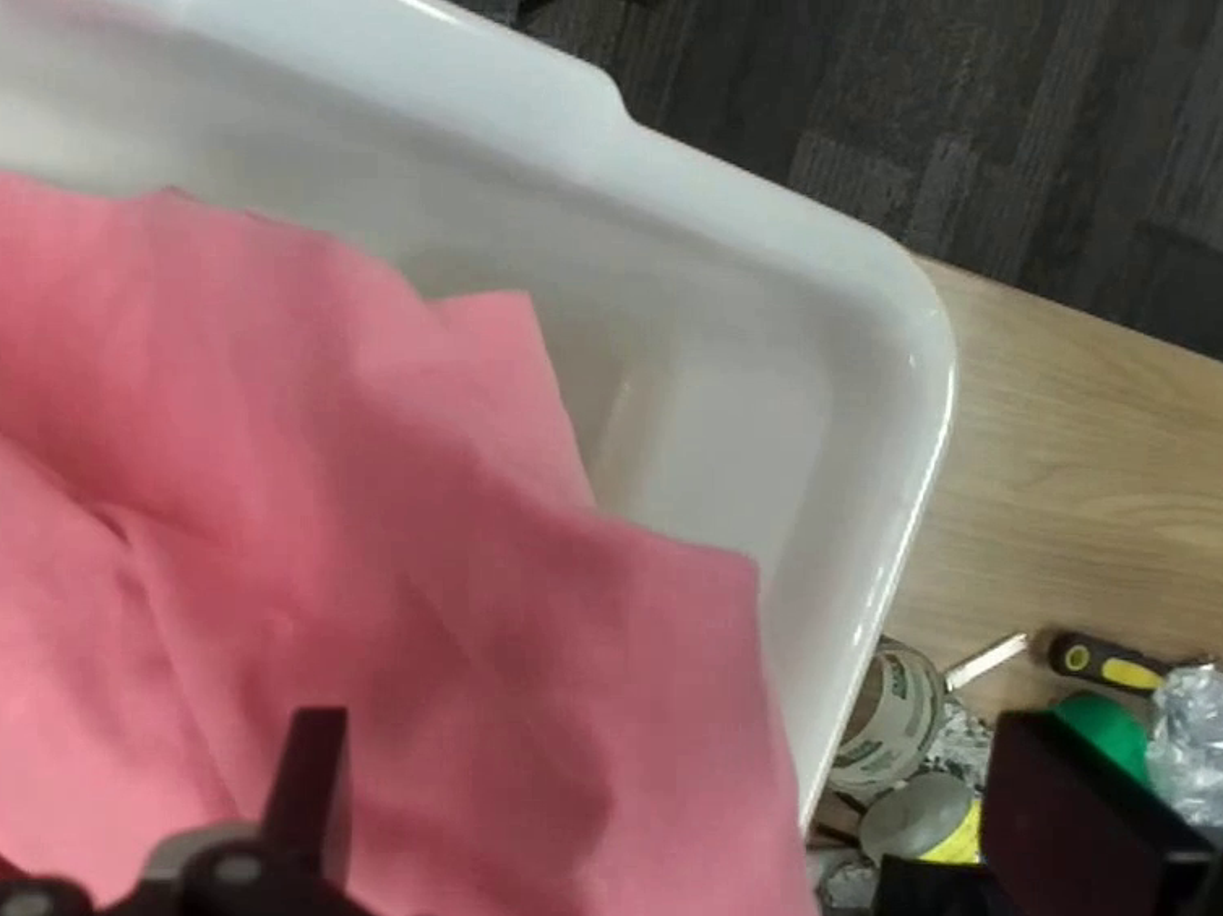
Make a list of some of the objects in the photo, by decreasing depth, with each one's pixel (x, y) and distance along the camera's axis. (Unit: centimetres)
- black yellow screwdriver: [1081, 655]; 72.4 cm
- tape roll: [894, 720]; 69.2 cm

